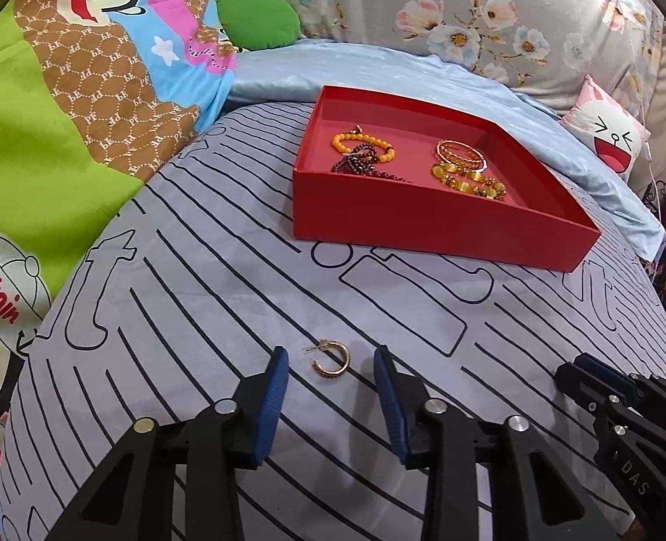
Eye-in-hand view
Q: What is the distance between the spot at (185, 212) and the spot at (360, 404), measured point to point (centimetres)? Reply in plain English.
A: Taking depth into account, the spot at (185, 212) and the spot at (360, 404) are 17.2 centimetres apart.
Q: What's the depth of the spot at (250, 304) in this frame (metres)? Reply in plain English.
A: The spot at (250, 304) is at a depth of 0.142 metres.
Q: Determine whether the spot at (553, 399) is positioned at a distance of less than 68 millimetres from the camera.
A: No
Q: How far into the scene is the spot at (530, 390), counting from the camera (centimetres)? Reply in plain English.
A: In this image, the depth of the spot at (530, 390) is roughly 12.2 centimetres.
